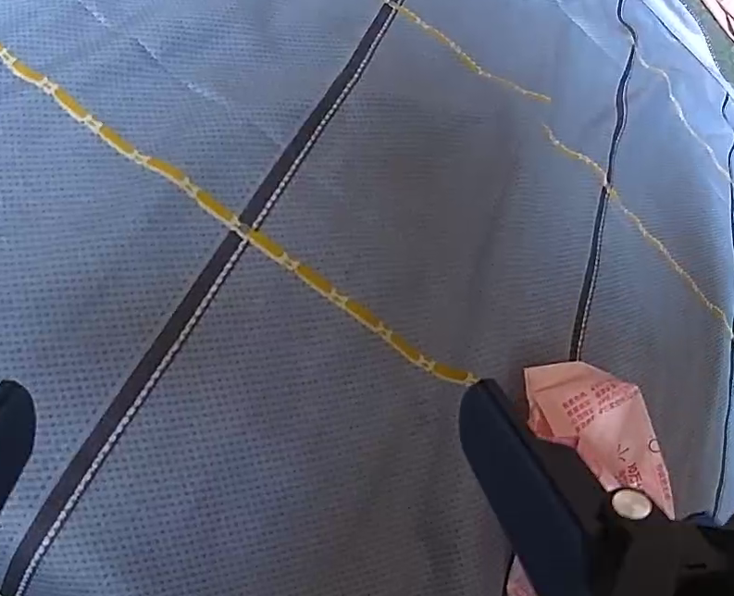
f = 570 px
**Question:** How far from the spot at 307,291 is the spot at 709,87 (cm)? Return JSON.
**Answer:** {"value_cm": 49.5}

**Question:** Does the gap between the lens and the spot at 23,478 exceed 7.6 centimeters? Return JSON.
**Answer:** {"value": true}

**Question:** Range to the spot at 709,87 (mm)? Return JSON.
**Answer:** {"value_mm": 461}

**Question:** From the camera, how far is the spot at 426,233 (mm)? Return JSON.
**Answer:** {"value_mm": 223}

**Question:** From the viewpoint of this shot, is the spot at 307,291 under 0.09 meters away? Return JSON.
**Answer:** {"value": false}

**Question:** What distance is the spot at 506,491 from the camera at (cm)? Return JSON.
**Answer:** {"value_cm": 10.0}

